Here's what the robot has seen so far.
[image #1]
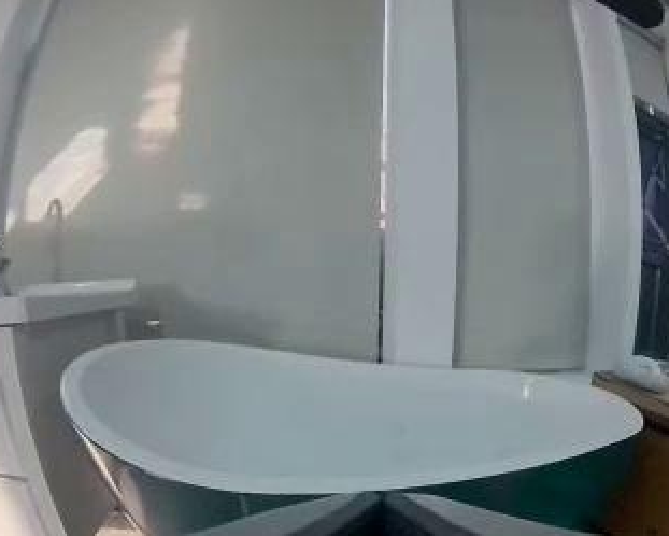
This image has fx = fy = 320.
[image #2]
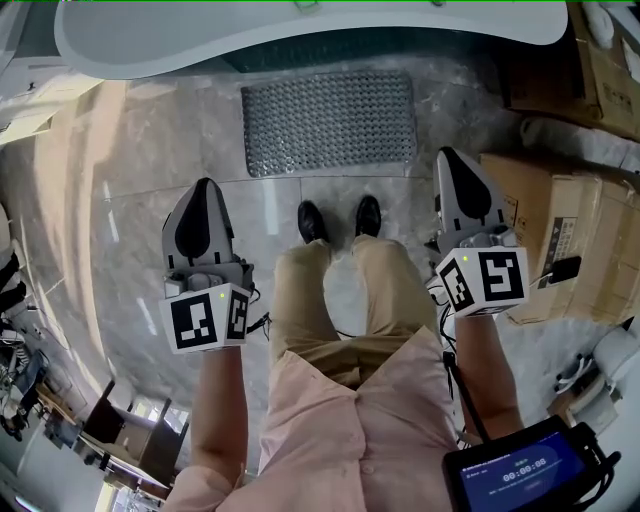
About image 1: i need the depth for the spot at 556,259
123.9 cm
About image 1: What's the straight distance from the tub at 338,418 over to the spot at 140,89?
136.8 cm
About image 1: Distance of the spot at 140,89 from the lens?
113.9 cm
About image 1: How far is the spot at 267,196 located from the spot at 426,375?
80.9 cm
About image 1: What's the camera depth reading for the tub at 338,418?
85.7 cm
